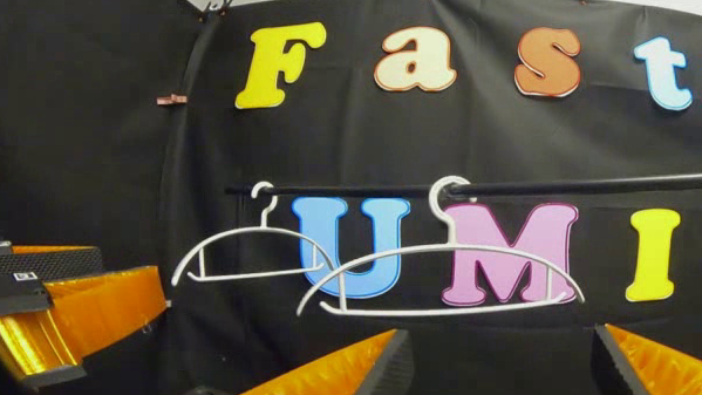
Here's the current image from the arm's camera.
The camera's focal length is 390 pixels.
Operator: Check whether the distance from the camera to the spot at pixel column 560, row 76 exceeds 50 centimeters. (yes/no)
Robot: yes
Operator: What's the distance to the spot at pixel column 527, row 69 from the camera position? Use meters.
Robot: Its depth is about 0.868 meters.
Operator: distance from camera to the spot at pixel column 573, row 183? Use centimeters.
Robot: I'd estimate 33.2 centimeters.
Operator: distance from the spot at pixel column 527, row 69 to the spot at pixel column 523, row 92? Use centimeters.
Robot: 7.9 centimeters
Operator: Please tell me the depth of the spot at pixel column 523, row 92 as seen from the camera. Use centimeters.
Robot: It's about 86.8 centimeters away.
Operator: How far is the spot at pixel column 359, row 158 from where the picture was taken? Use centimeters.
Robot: About 97.2 centimeters.
